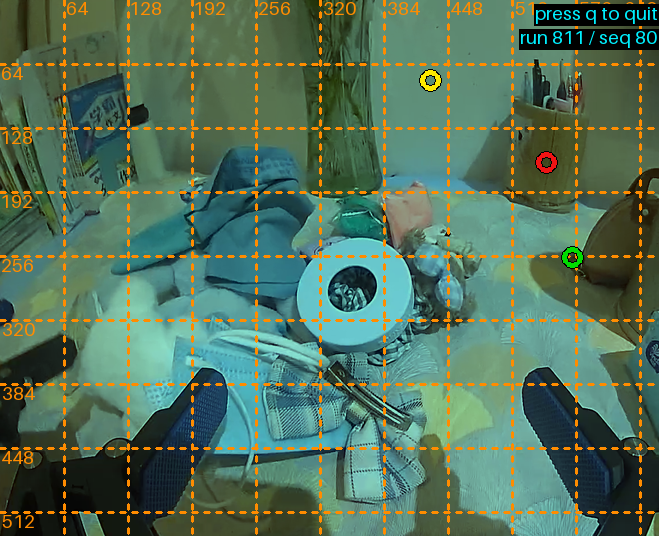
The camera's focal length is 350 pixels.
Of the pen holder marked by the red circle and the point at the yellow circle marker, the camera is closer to the pen holder marked by the red circle.
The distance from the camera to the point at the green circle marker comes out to 10.0 inches.
